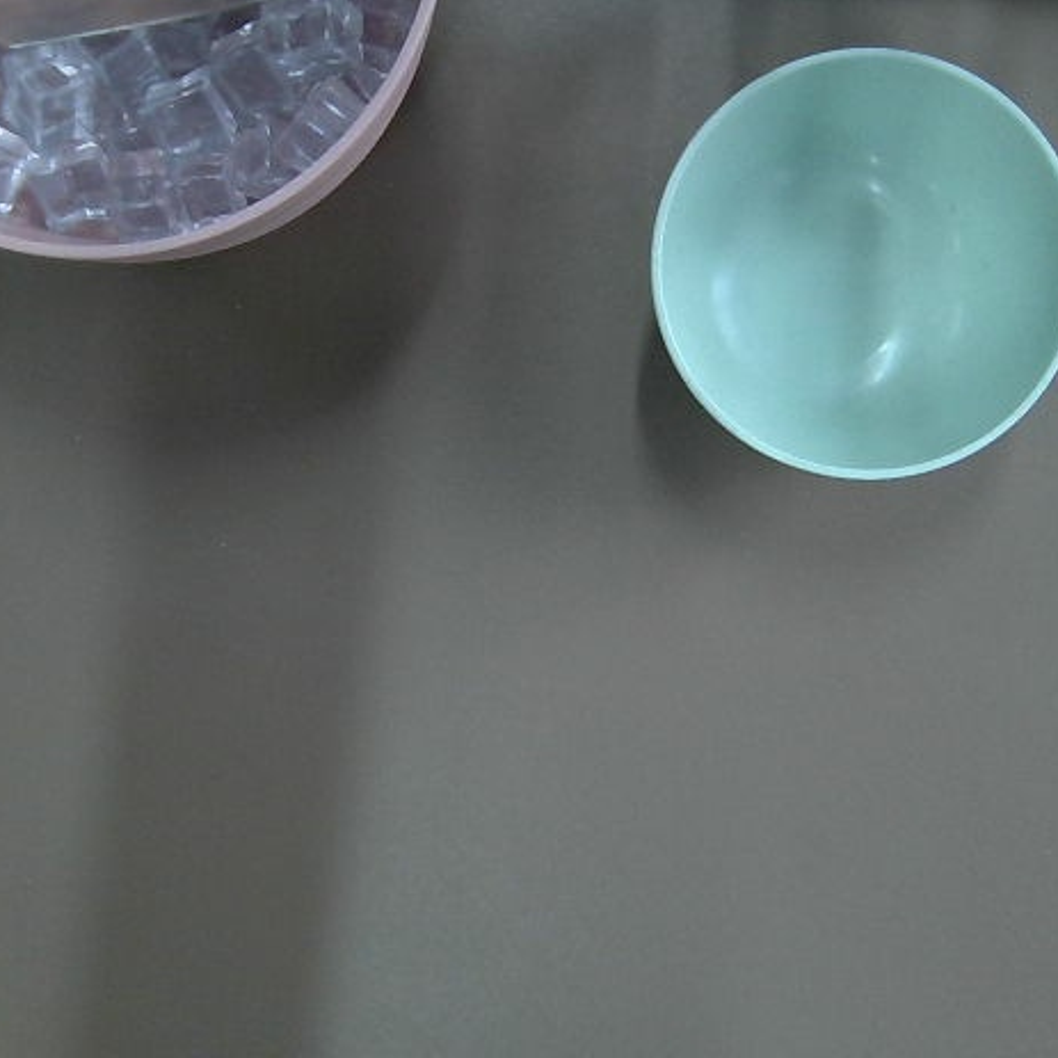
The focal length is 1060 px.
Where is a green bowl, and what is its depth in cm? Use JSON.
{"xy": [869, 236], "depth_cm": 38.3}
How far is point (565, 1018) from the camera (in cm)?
39.0
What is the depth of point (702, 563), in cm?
39.0
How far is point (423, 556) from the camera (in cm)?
39.0
